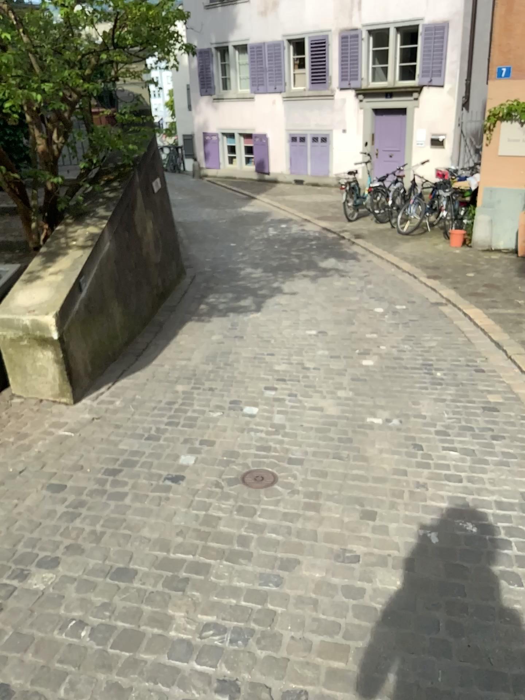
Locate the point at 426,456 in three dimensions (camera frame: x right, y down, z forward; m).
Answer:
(0.88, 0.61, 3.12)

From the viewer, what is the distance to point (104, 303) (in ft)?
14.6

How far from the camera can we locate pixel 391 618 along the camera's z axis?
2010 millimetres

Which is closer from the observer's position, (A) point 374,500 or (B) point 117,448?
(A) point 374,500

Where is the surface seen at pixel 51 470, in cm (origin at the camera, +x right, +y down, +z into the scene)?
(-106, 65, 296)

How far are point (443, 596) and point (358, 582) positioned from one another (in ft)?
1.00

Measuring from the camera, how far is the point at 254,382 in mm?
4168

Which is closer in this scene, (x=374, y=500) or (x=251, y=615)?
(x=251, y=615)

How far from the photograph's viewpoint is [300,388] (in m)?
4.08

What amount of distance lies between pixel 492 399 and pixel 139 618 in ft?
9.15

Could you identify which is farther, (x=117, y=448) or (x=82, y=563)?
(x=117, y=448)

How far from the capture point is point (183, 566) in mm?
2279

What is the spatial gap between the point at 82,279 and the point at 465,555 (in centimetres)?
286

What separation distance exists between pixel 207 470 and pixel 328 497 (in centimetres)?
64

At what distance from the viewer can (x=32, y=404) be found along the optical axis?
12.2ft

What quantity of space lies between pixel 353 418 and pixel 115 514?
5.24 ft

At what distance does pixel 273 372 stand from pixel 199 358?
2.11 feet

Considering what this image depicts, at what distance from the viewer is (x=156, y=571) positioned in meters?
2.25

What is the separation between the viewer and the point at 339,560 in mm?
2303

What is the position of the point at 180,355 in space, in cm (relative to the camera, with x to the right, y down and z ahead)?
(-65, 11, 471)

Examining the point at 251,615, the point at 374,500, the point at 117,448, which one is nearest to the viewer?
the point at 251,615

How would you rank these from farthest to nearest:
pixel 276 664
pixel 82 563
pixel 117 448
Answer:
1. pixel 117 448
2. pixel 82 563
3. pixel 276 664

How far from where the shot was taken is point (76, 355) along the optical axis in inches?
149
